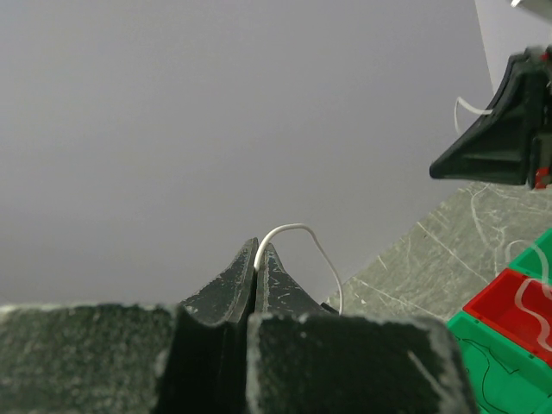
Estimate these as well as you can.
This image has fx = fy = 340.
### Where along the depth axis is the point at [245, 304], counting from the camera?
Roughly 8.1cm.

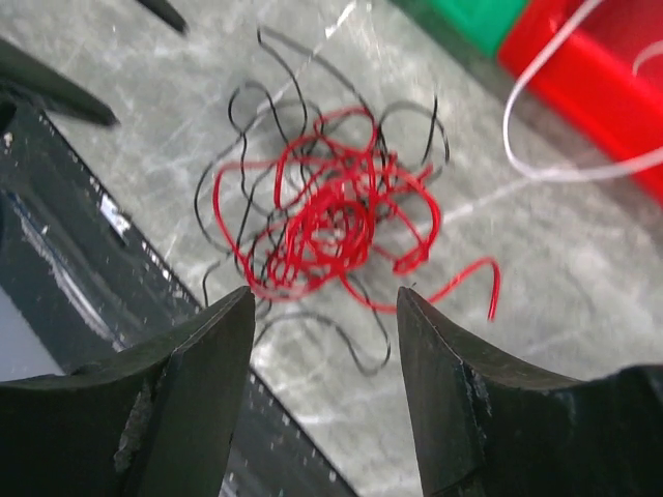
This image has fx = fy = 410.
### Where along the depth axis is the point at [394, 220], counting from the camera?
Roughly 21.6cm.

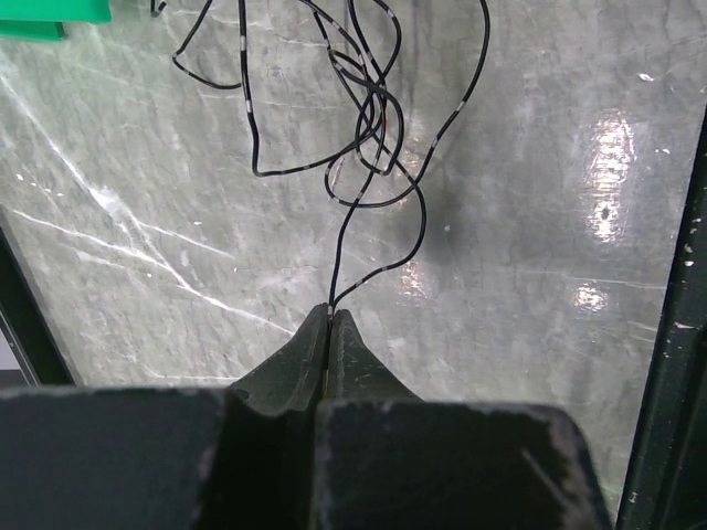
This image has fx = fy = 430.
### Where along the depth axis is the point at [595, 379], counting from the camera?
Roughly 17.9cm.

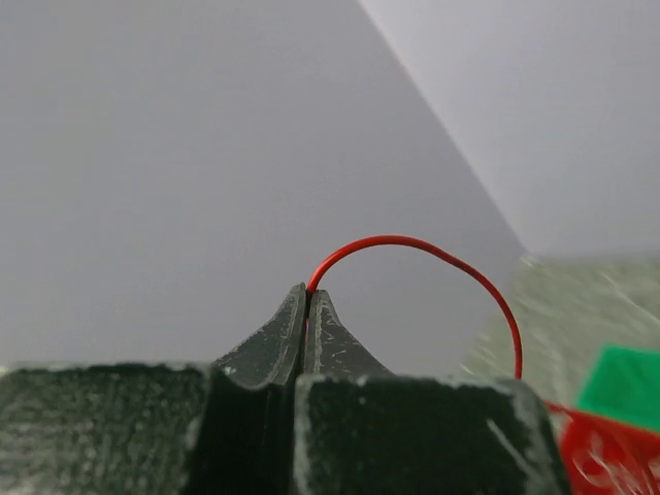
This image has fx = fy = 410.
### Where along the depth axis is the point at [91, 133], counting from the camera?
Roughly 60.1cm.

